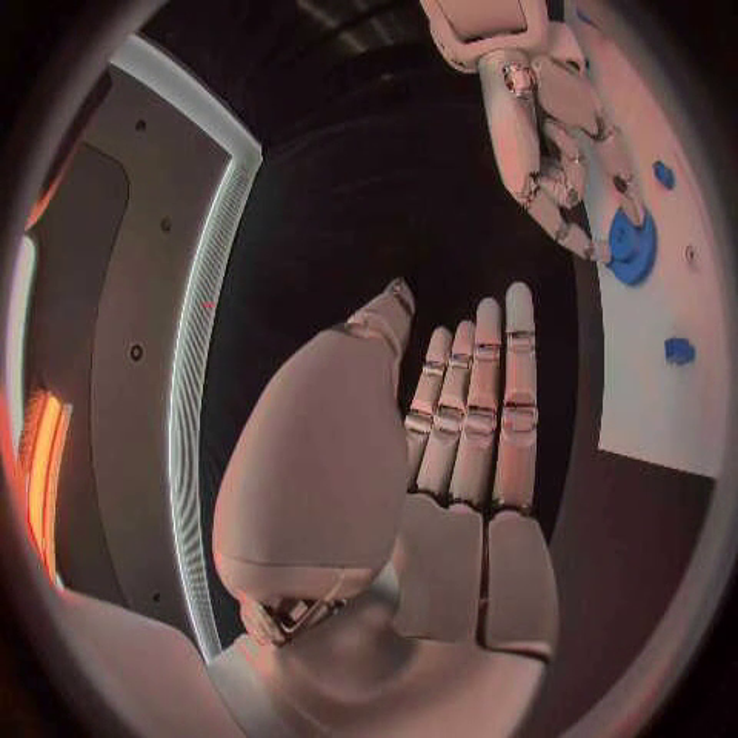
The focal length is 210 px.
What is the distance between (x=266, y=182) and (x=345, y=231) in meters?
0.835

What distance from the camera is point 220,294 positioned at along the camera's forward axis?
1.026 metres

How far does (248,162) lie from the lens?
1.038 metres

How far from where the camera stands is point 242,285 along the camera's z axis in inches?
36.83

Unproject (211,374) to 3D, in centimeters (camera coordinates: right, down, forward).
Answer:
(-91.2, 2.5, 97.0)

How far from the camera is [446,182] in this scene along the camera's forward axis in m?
0.586

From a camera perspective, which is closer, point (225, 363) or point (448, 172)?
point (448, 172)

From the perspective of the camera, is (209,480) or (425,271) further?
(209,480)

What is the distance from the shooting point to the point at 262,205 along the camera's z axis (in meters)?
0.983

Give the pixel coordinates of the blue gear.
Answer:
(631, 245)

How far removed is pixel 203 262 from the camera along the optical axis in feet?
3.006

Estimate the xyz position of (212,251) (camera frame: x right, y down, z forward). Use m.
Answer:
(-0.956, -0.562, 0.953)

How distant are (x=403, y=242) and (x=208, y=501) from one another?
4.882 ft

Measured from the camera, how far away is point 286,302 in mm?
781

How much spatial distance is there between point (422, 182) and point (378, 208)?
175mm

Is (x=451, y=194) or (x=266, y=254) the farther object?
(x=266, y=254)

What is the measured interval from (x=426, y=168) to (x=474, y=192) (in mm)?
201

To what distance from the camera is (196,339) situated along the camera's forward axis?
924 mm
